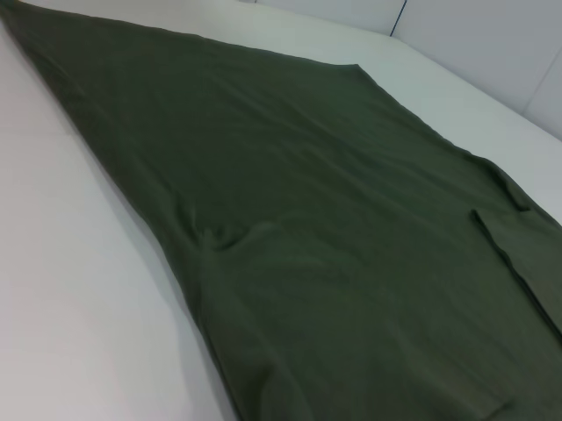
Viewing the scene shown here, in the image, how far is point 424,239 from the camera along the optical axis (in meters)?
0.45

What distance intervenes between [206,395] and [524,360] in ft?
0.72

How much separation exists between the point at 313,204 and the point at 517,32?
31.55 inches

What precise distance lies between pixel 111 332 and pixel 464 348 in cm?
21.6

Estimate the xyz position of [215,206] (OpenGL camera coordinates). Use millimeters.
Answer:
(-42, 5, -379)

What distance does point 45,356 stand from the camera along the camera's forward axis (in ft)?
0.78

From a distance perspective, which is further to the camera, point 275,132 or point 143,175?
point 275,132

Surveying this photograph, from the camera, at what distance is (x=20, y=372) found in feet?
0.74

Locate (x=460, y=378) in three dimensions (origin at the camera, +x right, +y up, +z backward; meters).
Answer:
(0.108, -0.096, -0.314)

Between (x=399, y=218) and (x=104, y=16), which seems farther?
(x=104, y=16)

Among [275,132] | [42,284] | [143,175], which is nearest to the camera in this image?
[42,284]

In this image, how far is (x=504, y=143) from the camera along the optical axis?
31.81 inches

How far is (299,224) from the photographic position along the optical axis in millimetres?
398

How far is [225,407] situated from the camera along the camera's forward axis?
0.811 feet

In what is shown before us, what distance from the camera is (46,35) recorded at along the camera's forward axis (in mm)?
533

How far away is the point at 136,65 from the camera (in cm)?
55.1

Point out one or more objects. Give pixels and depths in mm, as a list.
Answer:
- shirt [334,246]: 389 mm

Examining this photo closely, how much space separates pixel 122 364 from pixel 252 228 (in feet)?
0.49
